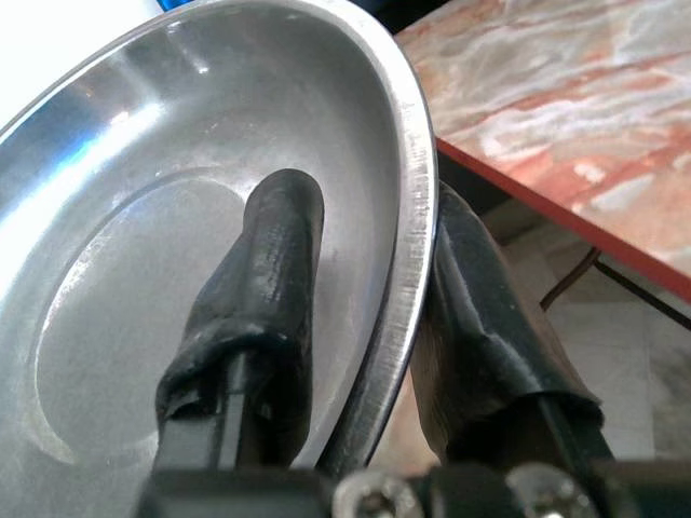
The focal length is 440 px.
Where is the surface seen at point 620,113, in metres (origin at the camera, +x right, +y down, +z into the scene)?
(0.189, -0.096, 0.294)

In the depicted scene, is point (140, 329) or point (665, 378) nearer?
point (140, 329)

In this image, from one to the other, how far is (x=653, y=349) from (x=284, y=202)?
1065 mm

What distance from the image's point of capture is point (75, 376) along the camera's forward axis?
0.14 meters

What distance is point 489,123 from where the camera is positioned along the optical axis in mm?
376

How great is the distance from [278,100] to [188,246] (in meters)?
0.06

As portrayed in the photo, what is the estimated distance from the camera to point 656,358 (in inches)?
34.52

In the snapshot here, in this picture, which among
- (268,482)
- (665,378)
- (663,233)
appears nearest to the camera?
(268,482)

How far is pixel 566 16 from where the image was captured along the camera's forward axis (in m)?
0.47

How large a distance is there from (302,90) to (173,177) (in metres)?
0.07

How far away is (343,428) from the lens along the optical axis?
2.41 inches

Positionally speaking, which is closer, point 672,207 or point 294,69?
point 294,69

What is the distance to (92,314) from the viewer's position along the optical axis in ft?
0.49

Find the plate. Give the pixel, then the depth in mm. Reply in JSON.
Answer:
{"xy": [139, 215], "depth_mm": 164}

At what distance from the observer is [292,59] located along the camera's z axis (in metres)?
0.13

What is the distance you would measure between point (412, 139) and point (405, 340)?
0.04m

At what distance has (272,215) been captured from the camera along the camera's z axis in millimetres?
73

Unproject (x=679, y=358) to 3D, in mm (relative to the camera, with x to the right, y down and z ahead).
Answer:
(670, 209, 859)
